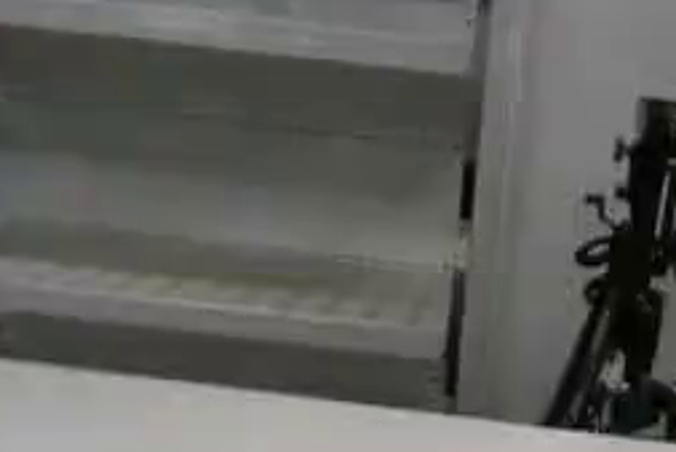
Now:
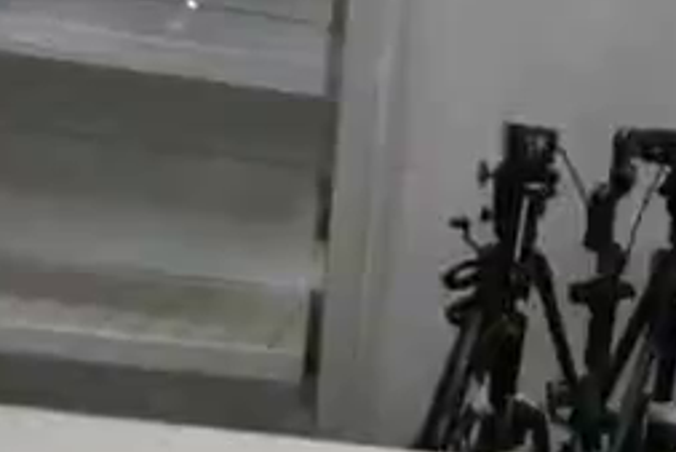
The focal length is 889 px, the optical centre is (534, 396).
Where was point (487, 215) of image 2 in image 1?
[622, 192]
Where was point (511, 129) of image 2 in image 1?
[649, 105]
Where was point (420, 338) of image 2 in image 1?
[551, 316]
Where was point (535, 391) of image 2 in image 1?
[669, 370]
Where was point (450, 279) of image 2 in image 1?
[582, 256]
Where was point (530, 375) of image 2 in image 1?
[666, 354]
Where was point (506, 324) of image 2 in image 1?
[641, 303]
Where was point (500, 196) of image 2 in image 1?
[636, 173]
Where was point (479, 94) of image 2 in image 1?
[612, 75]
